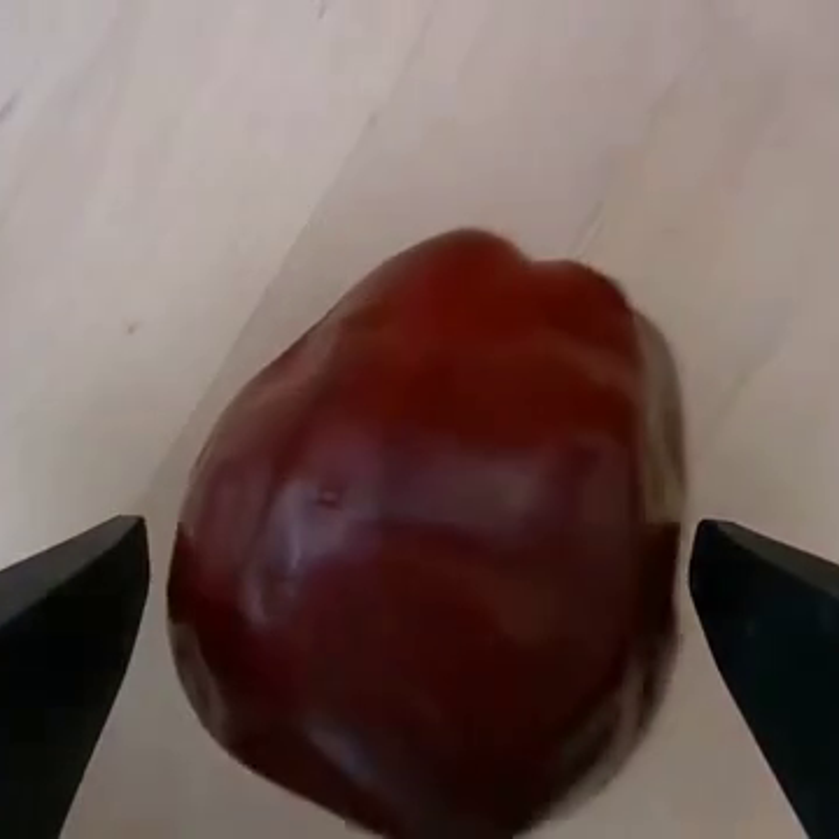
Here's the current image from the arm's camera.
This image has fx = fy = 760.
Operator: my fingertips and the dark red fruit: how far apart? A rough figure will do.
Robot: 26 millimetres
